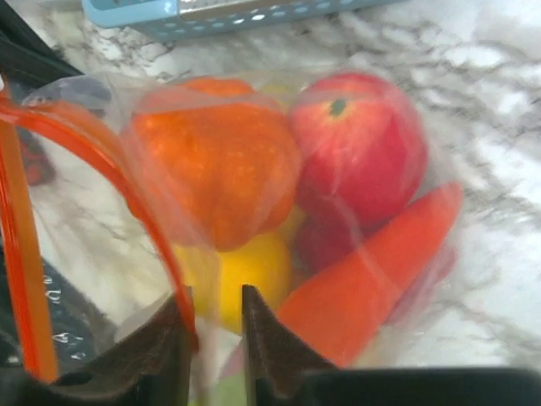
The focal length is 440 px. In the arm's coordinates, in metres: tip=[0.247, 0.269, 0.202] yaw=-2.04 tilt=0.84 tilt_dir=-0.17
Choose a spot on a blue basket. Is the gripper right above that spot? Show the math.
Blue basket: at (170, 4)
Spot straight below the gripper: (307, 244)
Offset right in the image ≈ -0.064 m
Offset up in the image ≈ 0.146 m
Image right, in the arm's axes = (cos(yaw), sin(yaw)) = (cos(-2.04), sin(-2.04)) = (-0.452, -0.892)
Image up, in the arm's axes = (-sin(yaw), cos(yaw)) = (0.892, -0.452)
Move = offset right × image right + offset up × image up = -0.064 × (-0.452, -0.892) + 0.146 × (0.892, -0.452) = (0.159, -0.009) m
Target = tip + move = (0.247, 0.269) + (0.159, -0.009) = (0.406, 0.260) m
Distance to move = √(0.159² + (-0.009)²) = 0.159 m
Lined up (within 0.02 m)? 0.159 ≥ 0.02, so no
